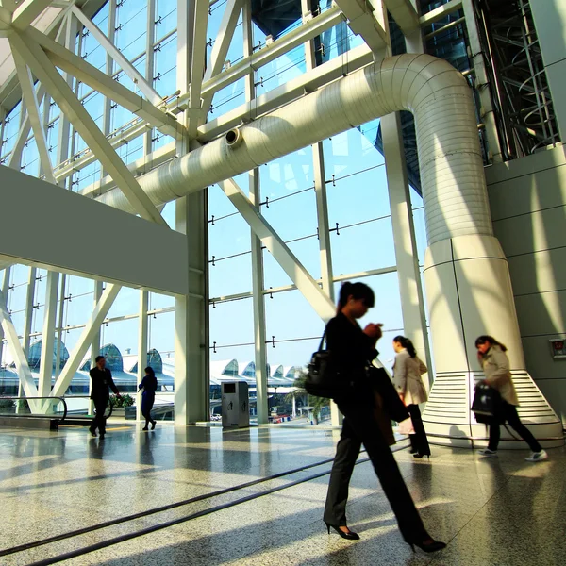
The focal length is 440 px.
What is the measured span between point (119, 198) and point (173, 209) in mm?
2130

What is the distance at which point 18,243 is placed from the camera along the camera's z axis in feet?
25.0

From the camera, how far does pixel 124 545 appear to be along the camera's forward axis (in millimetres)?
2604

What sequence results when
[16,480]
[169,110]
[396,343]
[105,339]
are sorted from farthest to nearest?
1. [105,339]
2. [169,110]
3. [396,343]
4. [16,480]

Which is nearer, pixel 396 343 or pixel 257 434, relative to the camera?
pixel 396 343

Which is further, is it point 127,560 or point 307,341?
point 307,341

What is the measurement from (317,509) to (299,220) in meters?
9.15

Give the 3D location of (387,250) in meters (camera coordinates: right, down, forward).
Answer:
(2.44, -0.76, 10.22)

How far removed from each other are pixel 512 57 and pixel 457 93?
39.4 feet

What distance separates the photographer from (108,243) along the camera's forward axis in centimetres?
919

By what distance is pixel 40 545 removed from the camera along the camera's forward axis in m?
2.62

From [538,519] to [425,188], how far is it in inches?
225

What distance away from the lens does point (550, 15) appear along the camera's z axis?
24.3 ft

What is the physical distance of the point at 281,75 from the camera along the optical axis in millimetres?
12688

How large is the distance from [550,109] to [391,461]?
18889mm

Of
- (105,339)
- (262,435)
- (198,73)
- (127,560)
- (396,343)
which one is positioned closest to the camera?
(127,560)

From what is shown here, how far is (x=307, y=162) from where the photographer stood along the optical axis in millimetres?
11781

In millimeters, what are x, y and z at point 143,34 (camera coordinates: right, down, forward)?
(-5446, -9730, 17109)

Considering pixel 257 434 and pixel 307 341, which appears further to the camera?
pixel 307 341

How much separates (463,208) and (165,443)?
647 cm

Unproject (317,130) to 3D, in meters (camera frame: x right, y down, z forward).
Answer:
(0.73, -3.25, 9.32)

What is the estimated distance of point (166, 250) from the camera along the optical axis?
10.5 m

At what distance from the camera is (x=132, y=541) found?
268 centimetres
